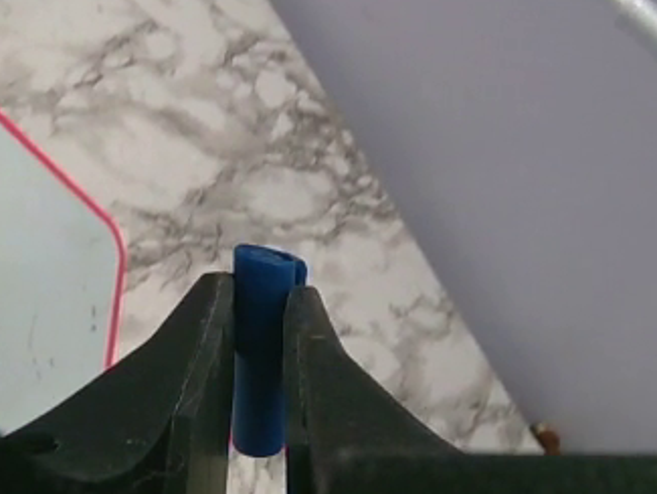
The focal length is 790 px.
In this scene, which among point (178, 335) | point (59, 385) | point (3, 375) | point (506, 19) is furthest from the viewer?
point (506, 19)

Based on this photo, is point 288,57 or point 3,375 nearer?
point 3,375

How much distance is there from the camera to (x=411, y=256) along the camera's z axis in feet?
2.573

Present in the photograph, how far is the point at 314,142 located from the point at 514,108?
7.43 inches

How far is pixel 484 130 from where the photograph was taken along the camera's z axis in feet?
2.483

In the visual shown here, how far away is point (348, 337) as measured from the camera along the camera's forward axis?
67.3 centimetres

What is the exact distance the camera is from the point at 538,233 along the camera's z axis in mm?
755

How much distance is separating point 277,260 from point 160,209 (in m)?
0.467

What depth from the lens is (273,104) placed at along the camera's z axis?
74.4 cm

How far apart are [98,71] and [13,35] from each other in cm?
6.9

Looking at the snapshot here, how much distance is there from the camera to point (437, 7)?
2.447ft

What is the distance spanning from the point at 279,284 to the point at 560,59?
24.50 inches

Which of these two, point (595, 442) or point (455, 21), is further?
point (595, 442)

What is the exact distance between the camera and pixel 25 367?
1.302 ft

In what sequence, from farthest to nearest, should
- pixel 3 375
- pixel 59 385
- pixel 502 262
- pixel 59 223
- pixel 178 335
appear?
pixel 502 262 → pixel 59 223 → pixel 59 385 → pixel 3 375 → pixel 178 335

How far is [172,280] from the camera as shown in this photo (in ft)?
1.873

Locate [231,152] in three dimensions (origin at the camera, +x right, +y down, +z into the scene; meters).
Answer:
(-0.084, -0.081, 0.673)

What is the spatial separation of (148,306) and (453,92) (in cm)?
37.6

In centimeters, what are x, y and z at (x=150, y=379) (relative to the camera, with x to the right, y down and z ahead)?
(-2.1, 1.6, 9.5)

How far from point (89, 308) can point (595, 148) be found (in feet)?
1.519

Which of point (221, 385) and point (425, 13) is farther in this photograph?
point (425, 13)

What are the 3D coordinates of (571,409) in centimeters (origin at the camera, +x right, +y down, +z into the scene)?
(23.5, 15.7, 79.0)

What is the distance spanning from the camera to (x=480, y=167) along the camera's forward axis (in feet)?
2.520
